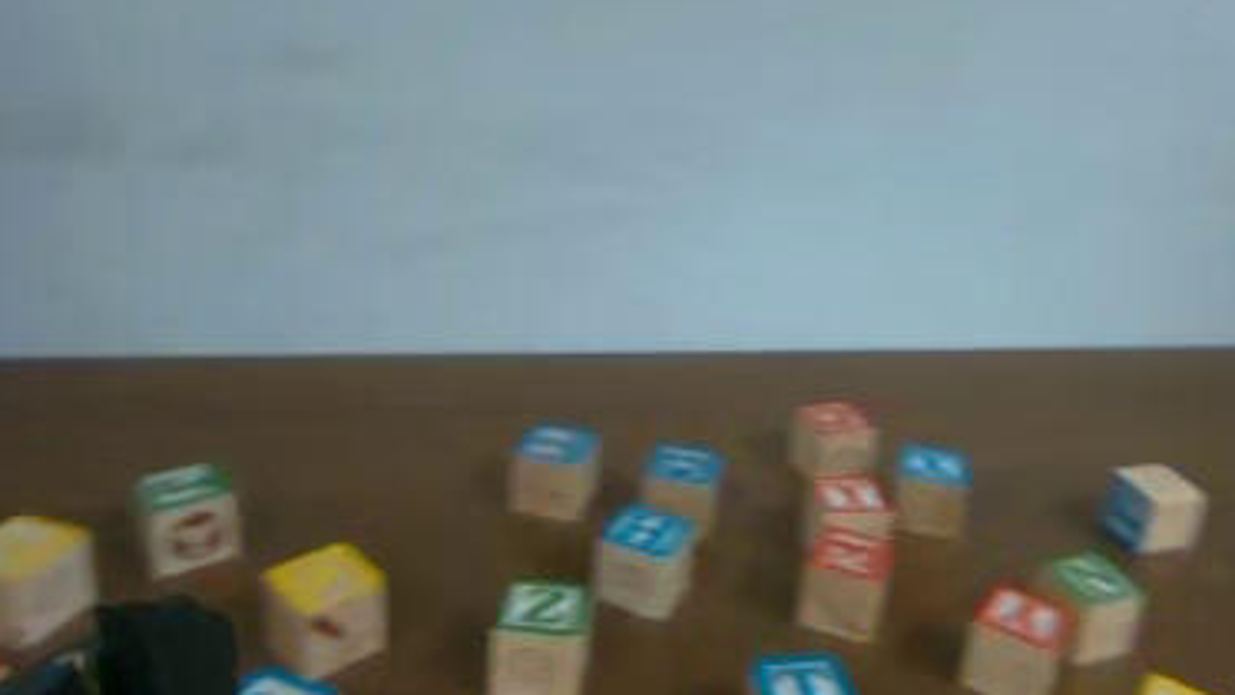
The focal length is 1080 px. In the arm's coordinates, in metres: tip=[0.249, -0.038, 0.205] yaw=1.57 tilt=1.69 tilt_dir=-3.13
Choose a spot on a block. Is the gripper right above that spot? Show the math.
Block: at (322, 590)
Going straight down, the gripper lands: below the picture
Gap right in the picture: about -0.133 m
Gap up in the picture: about 0.241 m
Picture right, in the arm's axes = (cos(yaw), sin(yaw)) = (cos(1.57), sin(1.57)) = (0.001, 1.000)
Picture up, in the arm's axes = (-sin(yaw), cos(yaw)) = (-1.000, 0.001)
Move = gap right * picture right + gap up * picture up = -0.133 * (0.001, 1.000) + 0.241 * (-1.000, 0.001) = (-0.241, -0.133) m
Target = tip + move = (0.249, -0.038) + (-0.241, -0.133) = (0.008, -0.171) m
Length of the move = sqrt((-0.241)^2 + (-0.133)^2) = 0.275 m
Lined up (within 0.02 m)? 0.275 >= 0.02, so no
